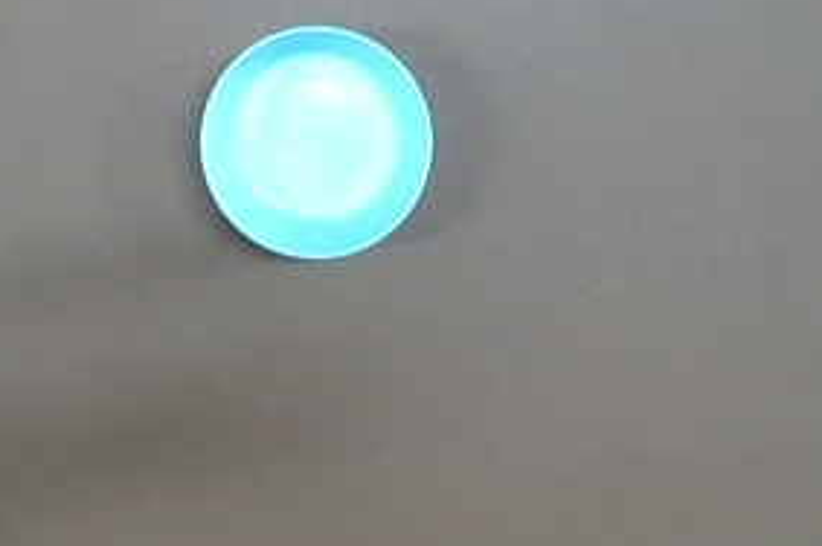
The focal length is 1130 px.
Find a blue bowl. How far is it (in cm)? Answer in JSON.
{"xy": [315, 117], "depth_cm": 61.1}
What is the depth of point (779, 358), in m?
0.644
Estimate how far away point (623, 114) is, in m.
0.620
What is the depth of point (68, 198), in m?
0.631
